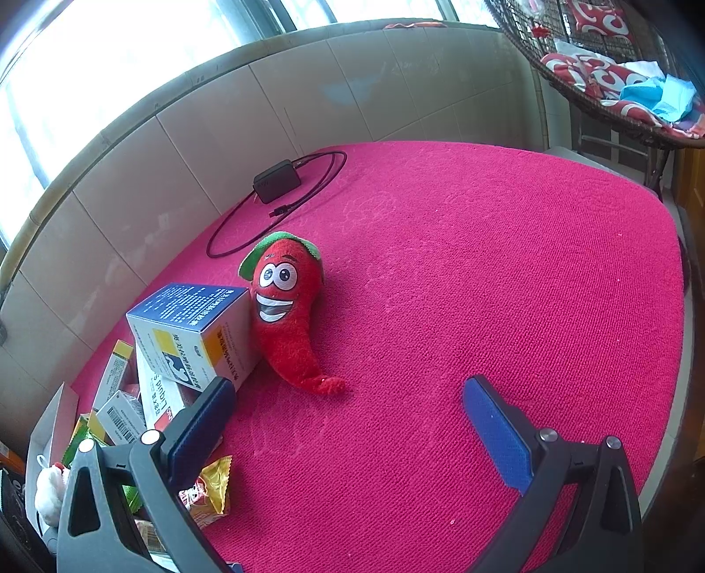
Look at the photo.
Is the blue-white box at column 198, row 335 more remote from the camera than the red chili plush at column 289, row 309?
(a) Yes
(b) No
b
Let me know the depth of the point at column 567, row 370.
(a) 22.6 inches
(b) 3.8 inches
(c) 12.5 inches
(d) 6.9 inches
b
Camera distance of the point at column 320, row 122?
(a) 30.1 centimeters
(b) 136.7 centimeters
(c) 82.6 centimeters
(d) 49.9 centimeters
d
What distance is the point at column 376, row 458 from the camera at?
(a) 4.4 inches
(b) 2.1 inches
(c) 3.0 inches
a
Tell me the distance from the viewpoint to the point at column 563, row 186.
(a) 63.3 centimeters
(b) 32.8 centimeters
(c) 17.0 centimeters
c
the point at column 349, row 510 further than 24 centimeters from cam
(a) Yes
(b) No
b
